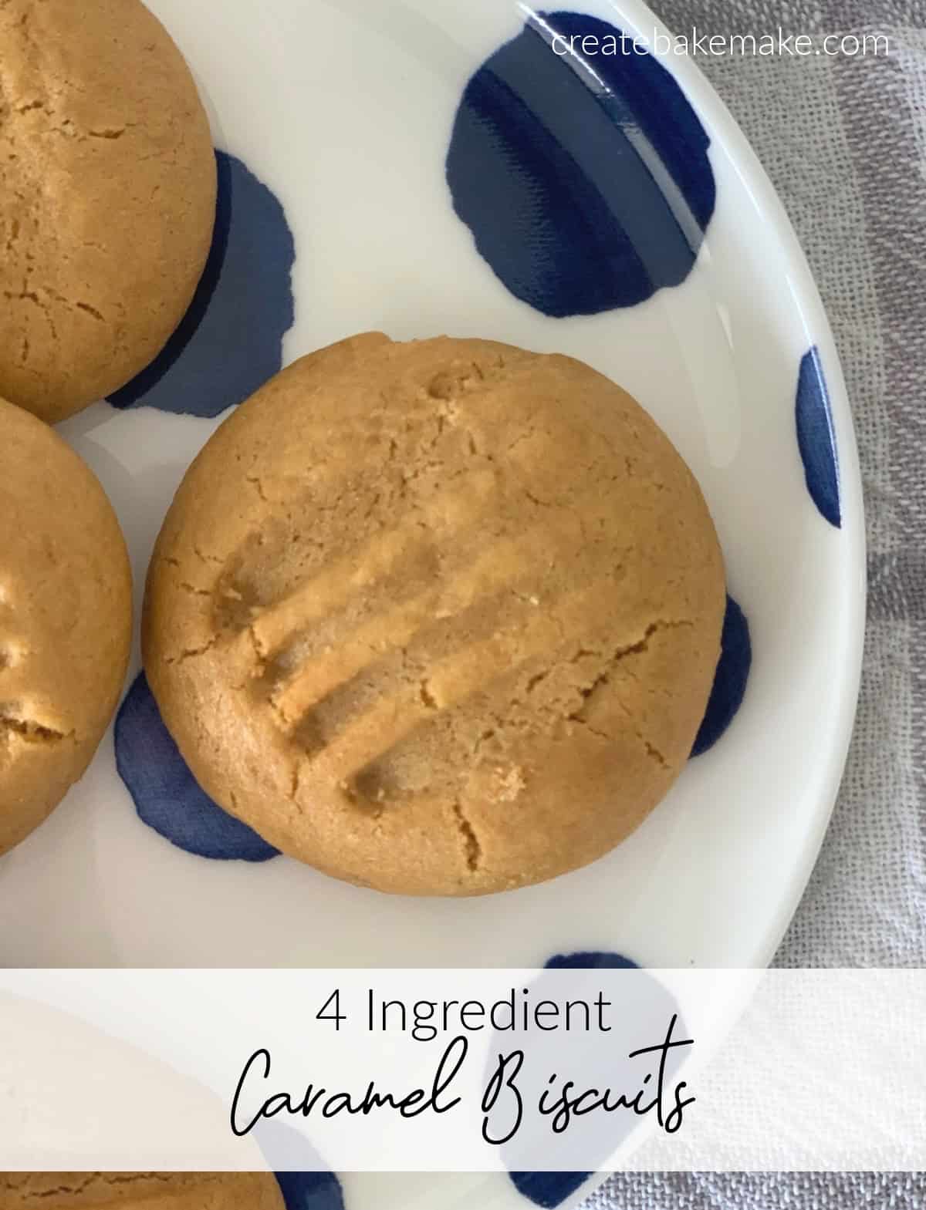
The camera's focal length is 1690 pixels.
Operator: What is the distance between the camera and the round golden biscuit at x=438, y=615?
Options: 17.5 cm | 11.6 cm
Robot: 17.5 cm
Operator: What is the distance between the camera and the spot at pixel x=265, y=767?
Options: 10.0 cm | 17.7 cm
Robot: 17.7 cm
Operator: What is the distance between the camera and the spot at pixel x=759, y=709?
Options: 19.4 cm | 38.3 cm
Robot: 19.4 cm
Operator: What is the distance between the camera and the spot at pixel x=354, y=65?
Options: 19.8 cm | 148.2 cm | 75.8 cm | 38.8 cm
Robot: 19.8 cm
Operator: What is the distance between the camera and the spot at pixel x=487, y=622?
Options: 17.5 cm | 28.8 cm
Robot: 17.5 cm
